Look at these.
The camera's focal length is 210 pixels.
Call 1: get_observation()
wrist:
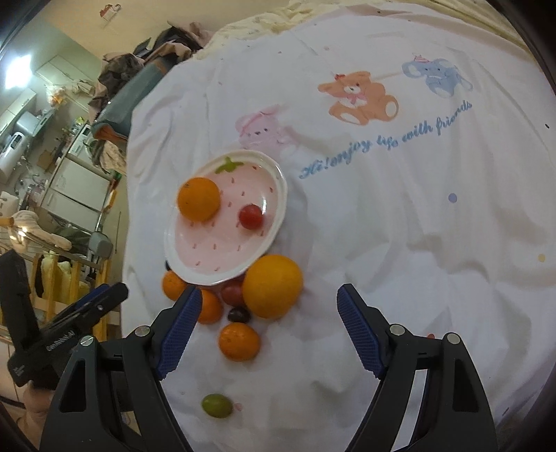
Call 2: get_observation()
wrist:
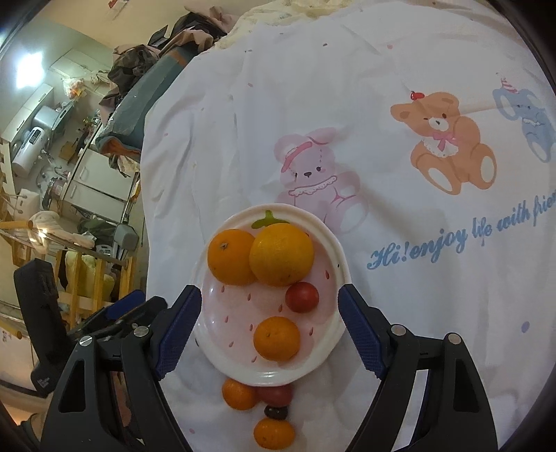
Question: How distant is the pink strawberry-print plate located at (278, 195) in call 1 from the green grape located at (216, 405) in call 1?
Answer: 250 millimetres.

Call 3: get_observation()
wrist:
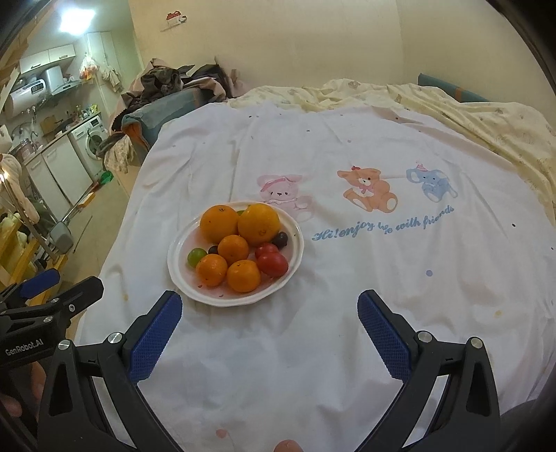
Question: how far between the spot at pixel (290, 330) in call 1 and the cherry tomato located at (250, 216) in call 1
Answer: 137 millimetres.

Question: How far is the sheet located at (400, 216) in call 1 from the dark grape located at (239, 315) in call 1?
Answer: 192 millimetres.

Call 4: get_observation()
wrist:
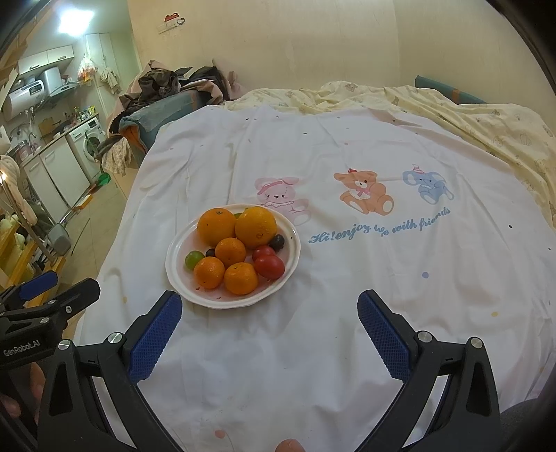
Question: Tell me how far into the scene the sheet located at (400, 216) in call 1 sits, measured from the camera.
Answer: 179 millimetres.

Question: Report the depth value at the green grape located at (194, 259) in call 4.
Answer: 291 millimetres.

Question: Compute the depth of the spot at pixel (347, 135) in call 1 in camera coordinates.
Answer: 233 millimetres.

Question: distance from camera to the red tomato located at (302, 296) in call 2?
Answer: 188 millimetres.

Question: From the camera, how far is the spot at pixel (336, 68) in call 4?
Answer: 1233 millimetres.

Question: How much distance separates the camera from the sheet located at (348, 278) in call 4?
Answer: 257 millimetres.

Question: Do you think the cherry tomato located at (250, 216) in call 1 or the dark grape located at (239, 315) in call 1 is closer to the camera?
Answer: The dark grape.

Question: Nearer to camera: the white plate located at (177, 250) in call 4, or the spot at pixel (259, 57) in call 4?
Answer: The white plate located at (177, 250) in call 4.

